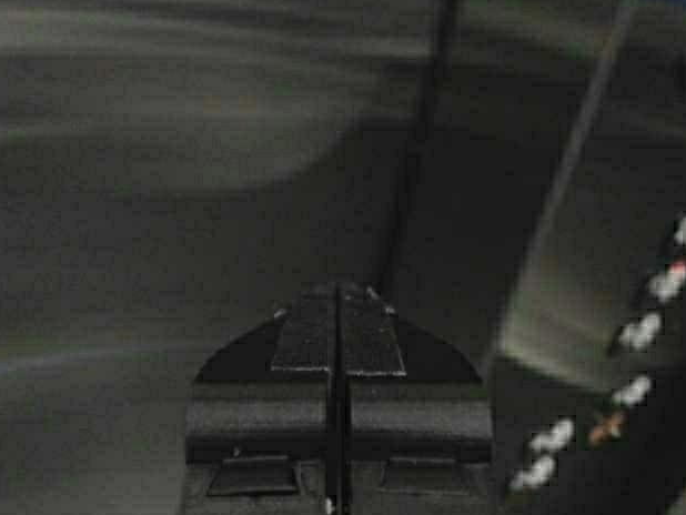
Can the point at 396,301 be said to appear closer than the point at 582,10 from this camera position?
No

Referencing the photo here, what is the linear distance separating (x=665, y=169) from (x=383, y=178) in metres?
0.114

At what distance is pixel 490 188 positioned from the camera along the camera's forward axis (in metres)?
0.281

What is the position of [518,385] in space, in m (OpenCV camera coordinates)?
(0.087, 0.063, 0.364)

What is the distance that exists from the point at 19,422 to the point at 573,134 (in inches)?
10.04

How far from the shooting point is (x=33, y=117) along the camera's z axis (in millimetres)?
234

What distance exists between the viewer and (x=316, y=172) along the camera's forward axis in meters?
0.304

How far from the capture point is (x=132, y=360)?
327 mm

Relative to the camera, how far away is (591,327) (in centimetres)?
36.1

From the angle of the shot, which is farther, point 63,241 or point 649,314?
point 649,314

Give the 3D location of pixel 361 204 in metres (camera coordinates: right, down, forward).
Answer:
(0.008, -0.023, 0.326)

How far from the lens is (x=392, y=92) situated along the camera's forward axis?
0.950 feet

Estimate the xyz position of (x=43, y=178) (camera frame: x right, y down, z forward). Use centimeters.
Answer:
(-10.0, -2.7, 24.9)

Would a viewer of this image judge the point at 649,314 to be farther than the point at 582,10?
Yes

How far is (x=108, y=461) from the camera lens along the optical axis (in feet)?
1.205

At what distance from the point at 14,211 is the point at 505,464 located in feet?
0.997

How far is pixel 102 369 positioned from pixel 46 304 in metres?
0.050

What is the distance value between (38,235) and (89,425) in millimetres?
118

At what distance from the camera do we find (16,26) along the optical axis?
215 millimetres

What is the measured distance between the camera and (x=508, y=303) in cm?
29.5

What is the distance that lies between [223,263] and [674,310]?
0.827ft
